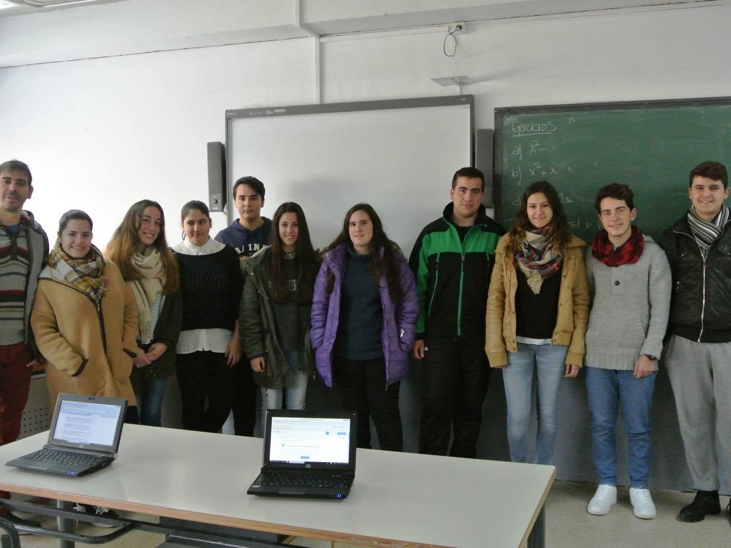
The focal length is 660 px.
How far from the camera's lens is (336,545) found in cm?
288

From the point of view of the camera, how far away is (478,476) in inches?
78.3

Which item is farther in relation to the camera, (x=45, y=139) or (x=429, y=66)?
(x=45, y=139)

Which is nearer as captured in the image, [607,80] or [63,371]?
[63,371]

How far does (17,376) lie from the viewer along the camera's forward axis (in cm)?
313

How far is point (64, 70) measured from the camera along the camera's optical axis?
16.0 feet

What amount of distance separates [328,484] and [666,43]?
3040 millimetres

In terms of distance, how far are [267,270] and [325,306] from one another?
370 mm

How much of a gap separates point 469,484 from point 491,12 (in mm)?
2789

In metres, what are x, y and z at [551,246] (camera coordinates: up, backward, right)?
(0.14, -3.28, 0.92)

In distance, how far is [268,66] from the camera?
14.2 feet

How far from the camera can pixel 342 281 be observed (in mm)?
3408

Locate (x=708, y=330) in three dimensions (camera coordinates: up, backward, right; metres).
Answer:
(-0.27, -3.14, 1.61)

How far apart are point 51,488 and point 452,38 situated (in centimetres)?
318

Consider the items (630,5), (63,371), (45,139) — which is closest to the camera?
(63,371)

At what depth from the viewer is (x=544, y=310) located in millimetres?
3316

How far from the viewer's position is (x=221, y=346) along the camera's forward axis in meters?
3.50

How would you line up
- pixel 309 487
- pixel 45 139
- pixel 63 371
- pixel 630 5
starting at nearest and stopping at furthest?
1. pixel 309 487
2. pixel 63 371
3. pixel 630 5
4. pixel 45 139

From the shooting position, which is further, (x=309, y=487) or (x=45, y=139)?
(x=45, y=139)

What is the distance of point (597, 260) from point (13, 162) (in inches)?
113

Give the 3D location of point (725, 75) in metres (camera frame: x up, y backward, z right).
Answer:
(1.04, -3.52, 1.89)

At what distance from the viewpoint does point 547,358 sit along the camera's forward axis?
3.35 m

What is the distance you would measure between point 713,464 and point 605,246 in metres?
1.18
